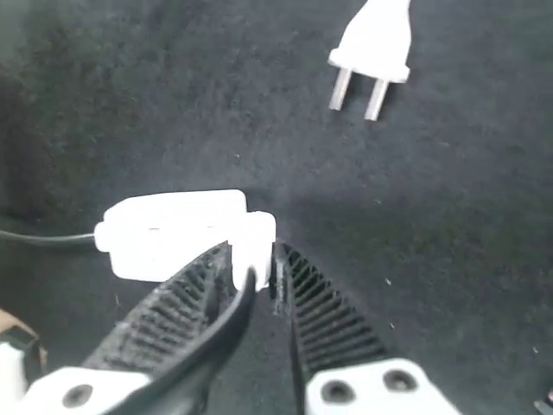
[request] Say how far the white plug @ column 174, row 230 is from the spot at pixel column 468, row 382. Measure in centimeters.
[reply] 13.5
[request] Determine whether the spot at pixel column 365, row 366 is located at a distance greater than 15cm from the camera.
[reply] no
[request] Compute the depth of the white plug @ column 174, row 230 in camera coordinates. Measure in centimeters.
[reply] 13.6
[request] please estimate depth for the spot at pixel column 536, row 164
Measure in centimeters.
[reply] 14.1
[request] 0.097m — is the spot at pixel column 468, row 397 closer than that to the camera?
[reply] no
